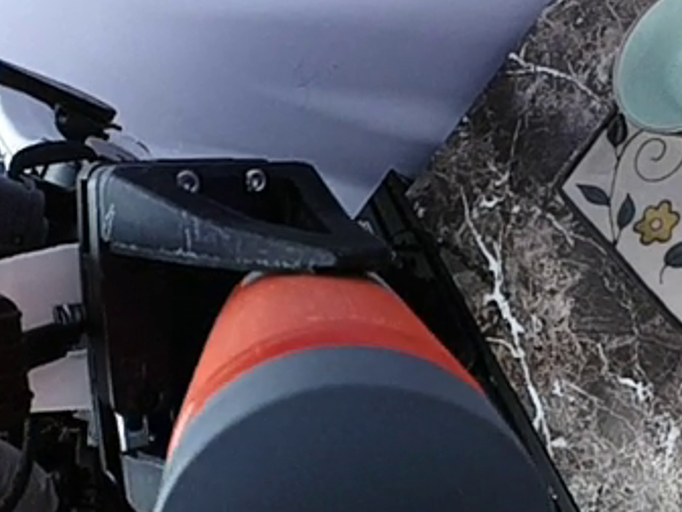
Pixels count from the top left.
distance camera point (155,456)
Roughly 7.4 inches
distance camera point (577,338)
Roughly 19.1 inches
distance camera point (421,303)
Roughly 25.3 inches
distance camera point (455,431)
Roughly 2.9 inches
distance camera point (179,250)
Roughly 6.4 inches
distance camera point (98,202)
Roughly 7.0 inches
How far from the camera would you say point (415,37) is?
Roughly 27.7 inches
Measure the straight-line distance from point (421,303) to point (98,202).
Roughly 19.3 inches
